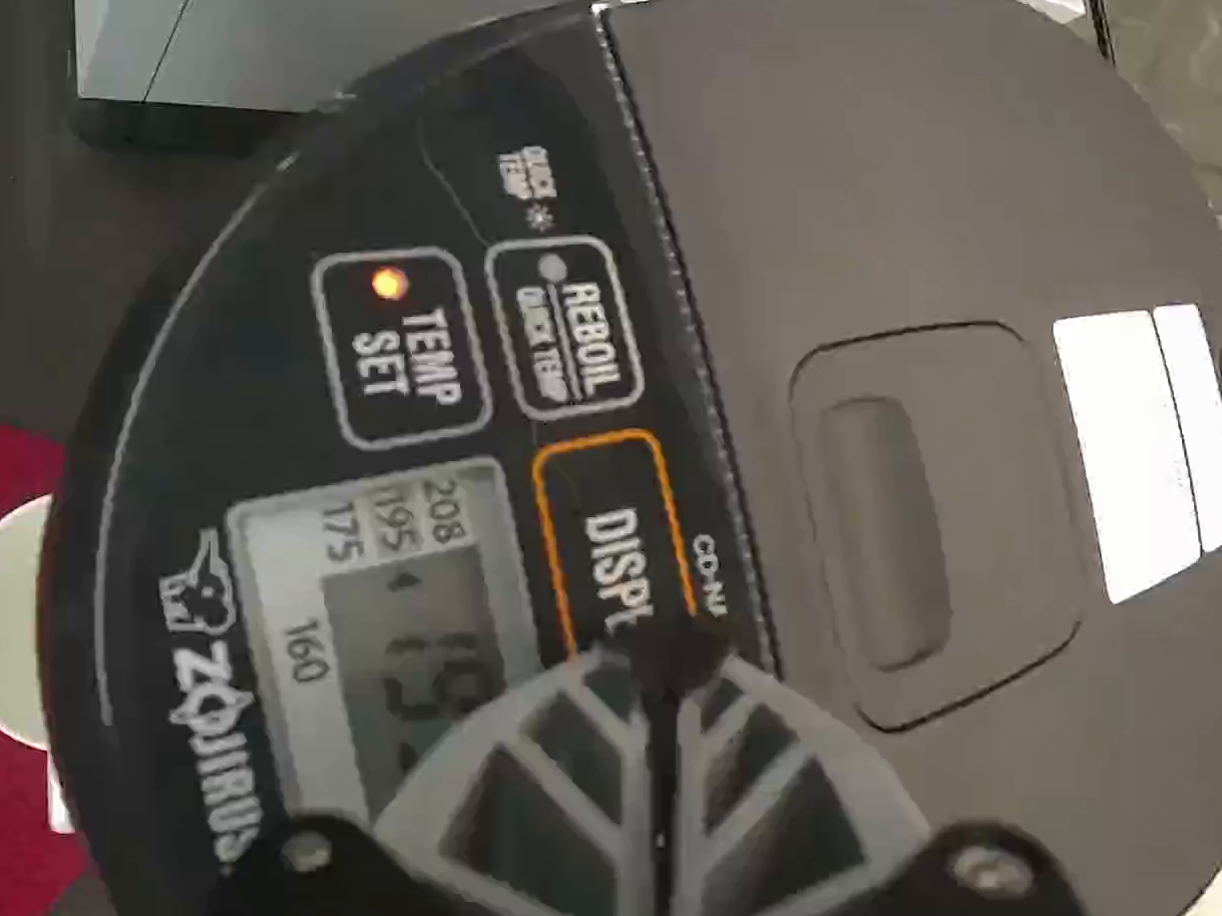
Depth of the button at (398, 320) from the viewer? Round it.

roughly 11 centimetres

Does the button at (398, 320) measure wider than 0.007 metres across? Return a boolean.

true

